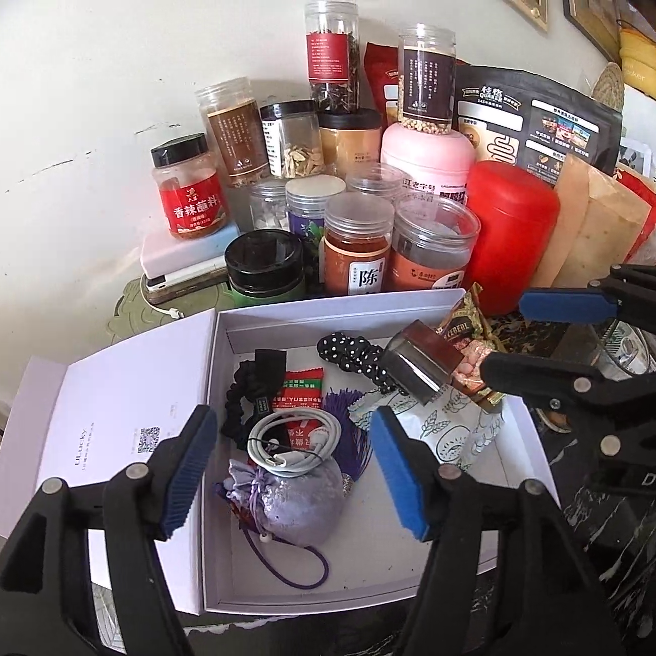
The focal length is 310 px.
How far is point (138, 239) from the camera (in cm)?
35.8
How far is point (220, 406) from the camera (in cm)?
22.3
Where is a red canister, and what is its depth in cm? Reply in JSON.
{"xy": [515, 206], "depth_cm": 21.2}
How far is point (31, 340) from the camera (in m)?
0.376
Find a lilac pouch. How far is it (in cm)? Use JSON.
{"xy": [299, 508], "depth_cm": 16.1}
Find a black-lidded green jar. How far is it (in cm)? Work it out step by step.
Pixel: (263, 260)
Edges: (228, 271), (303, 261)
Size in pixels = sqrt((303 - 228)^2 + (271 - 261)^2) = 76 px
Actual size ≈ 6.8 cm
Distance = focal length * actual size / size in pixels = 310 * 6.8 / 76 = 27.7 cm
